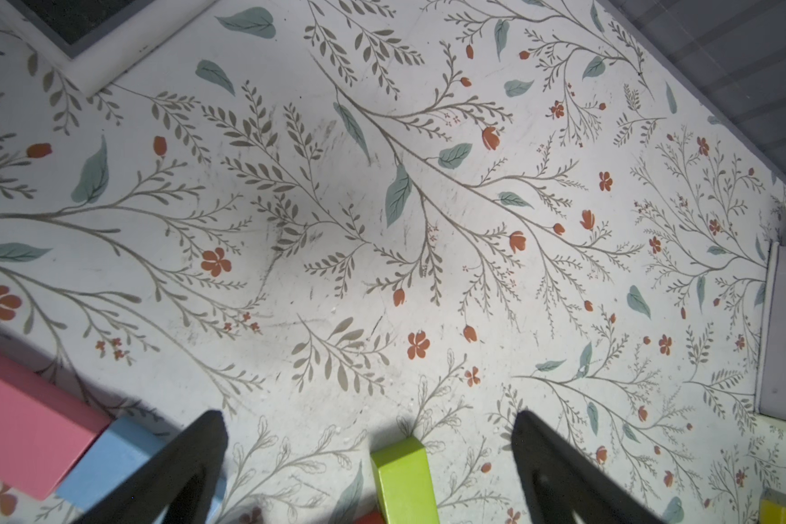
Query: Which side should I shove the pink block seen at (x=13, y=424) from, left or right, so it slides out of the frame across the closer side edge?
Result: right
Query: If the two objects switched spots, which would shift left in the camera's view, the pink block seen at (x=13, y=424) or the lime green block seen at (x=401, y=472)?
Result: the lime green block
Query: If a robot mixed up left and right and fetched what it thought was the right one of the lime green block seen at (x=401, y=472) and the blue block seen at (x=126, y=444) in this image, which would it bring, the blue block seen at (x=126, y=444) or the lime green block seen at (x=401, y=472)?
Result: the blue block
